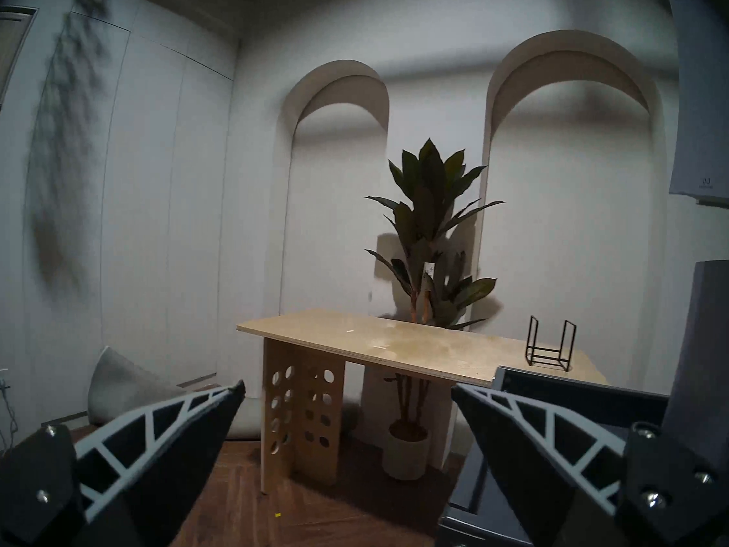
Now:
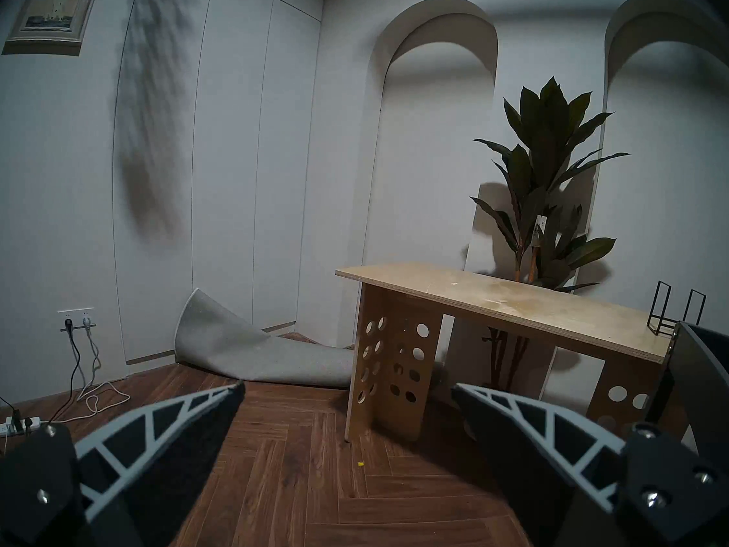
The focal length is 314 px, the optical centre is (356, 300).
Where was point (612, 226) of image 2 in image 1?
[497, 266]
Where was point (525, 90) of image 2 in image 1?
[405, 152]
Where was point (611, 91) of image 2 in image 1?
[494, 143]
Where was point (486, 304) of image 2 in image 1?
[371, 350]
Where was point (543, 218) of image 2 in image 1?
[431, 265]
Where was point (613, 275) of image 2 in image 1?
[502, 309]
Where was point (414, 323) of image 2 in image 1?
[321, 370]
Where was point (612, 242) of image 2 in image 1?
[493, 281]
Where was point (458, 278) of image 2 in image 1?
[356, 325]
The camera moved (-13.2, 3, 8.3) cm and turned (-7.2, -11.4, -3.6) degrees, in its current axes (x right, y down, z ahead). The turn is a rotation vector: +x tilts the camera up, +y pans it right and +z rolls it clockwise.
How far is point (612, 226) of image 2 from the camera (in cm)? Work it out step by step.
Match in image 1: (497, 266)
Lens distortion: too large to triangulate
Estimated depth ~ 127.5 cm
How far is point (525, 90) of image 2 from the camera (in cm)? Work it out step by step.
Match in image 1: (405, 152)
Lens distortion: too large to triangulate
Estimated depth ~ 99.2 cm
